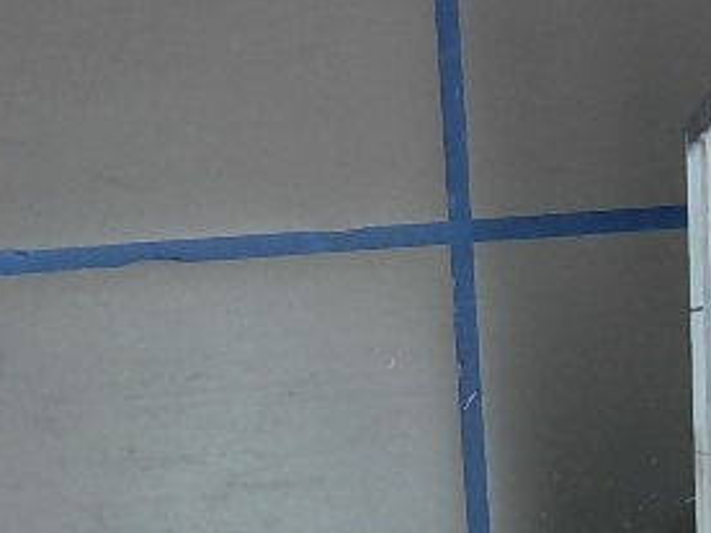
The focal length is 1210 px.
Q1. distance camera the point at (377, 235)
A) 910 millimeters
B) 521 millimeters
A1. B

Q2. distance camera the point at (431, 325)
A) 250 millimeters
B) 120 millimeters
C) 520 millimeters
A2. C

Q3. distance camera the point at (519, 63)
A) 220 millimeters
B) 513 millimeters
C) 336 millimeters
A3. B

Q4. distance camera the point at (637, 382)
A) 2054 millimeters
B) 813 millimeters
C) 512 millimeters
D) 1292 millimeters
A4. C

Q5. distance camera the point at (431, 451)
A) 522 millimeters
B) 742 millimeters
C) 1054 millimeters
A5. A

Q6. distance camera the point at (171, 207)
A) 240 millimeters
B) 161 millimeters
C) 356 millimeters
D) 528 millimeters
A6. D

